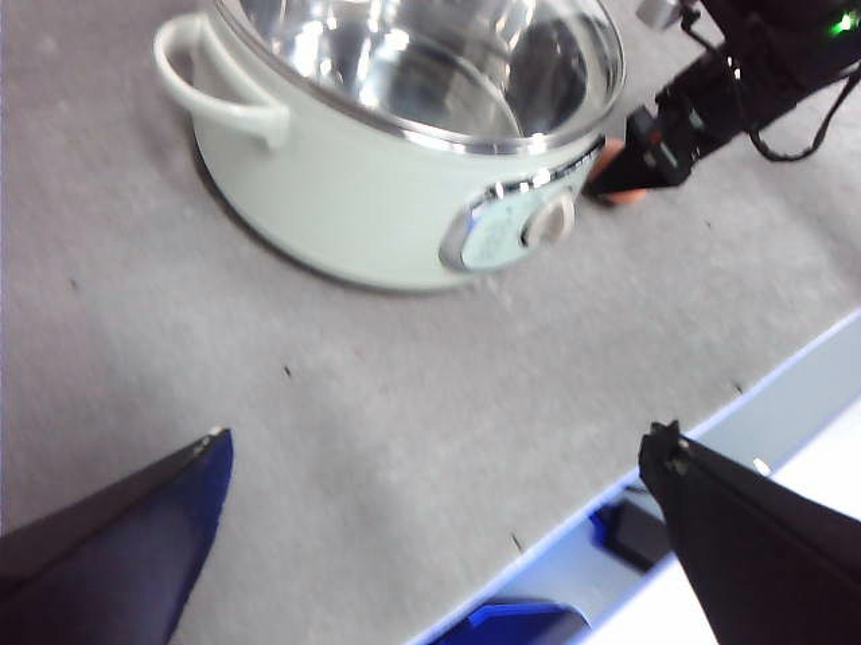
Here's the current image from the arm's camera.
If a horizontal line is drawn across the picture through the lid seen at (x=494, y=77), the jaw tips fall below it.
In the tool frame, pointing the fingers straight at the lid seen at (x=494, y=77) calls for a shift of 0.04 metres right and 0.08 metres up.
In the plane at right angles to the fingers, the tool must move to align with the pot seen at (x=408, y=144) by 0.01 metres left and 0.05 metres up.
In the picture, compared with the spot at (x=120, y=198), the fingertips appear lower.
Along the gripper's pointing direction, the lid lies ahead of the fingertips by 0.38 metres.
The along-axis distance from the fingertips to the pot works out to 0.17 metres.
